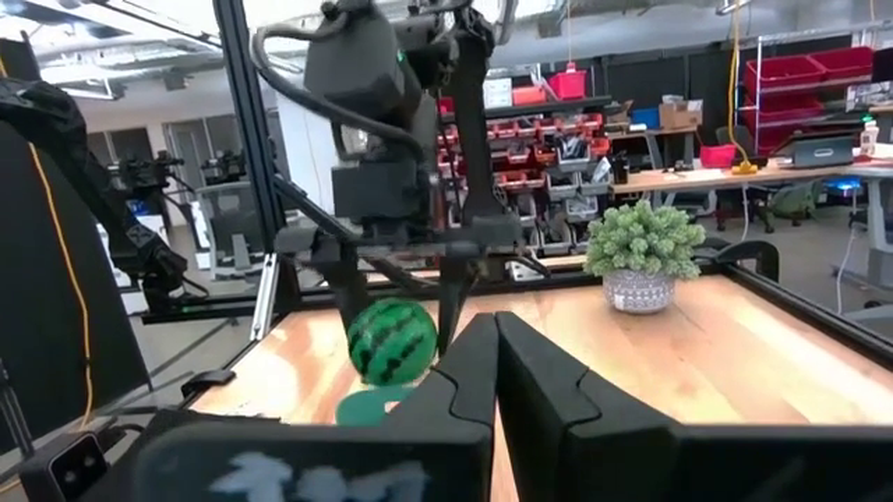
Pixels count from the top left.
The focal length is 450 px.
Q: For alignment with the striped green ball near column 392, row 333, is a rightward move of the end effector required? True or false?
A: False
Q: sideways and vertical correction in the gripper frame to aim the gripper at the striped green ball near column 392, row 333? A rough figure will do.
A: Shift 2 inches left and 4 inches down.
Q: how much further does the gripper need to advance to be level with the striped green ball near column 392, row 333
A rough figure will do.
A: About 6 inches, forward only.
